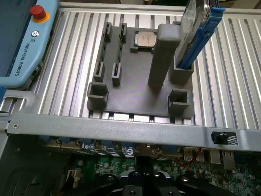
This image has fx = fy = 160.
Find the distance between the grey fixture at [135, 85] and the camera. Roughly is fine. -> 33 cm
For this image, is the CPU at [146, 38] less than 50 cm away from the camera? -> Yes
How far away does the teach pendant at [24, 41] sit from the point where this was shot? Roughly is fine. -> 33 cm
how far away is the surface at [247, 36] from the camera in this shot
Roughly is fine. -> 40 cm
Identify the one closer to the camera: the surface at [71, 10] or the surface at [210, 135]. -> The surface at [210, 135]
